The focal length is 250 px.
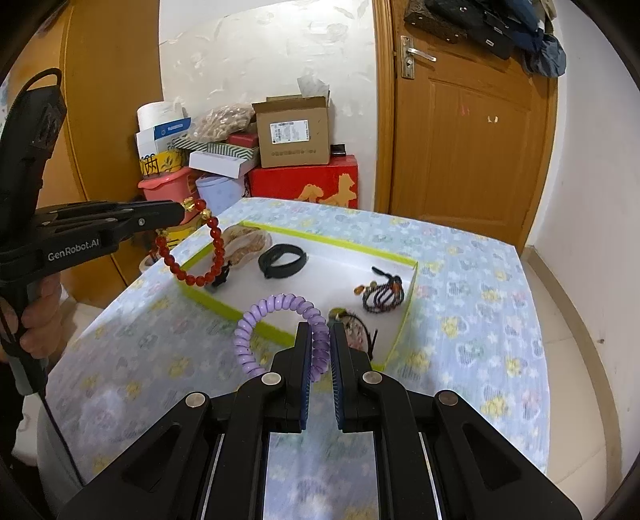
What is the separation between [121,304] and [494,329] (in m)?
0.509

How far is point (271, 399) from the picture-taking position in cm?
6.5

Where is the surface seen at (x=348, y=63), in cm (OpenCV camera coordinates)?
(11.0, -76.8, 67.7)

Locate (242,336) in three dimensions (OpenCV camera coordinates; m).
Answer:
(-0.041, 0.037, 0.125)

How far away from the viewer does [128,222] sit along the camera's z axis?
0.381 feet

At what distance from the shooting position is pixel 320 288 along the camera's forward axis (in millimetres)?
298

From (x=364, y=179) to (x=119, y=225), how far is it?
3.269ft

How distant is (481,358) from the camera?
0.202 meters

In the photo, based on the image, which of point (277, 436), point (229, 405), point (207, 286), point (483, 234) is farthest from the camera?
point (483, 234)

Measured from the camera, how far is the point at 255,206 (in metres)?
0.506

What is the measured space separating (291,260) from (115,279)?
2.651ft

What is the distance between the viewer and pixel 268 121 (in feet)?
2.340

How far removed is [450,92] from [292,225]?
33.03 inches

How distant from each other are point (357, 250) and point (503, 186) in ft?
3.432

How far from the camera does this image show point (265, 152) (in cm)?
78.7

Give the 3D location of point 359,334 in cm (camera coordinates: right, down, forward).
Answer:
(3.9, 6.2, 22.5)

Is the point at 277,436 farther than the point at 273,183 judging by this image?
No

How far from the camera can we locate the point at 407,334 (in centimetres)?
23.8

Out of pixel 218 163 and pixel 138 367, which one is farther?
pixel 218 163

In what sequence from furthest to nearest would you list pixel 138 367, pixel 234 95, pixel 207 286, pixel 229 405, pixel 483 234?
pixel 483 234
pixel 234 95
pixel 207 286
pixel 138 367
pixel 229 405

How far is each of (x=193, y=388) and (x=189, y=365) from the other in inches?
1.14

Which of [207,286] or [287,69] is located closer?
[207,286]

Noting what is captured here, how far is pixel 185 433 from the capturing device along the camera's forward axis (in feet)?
0.147
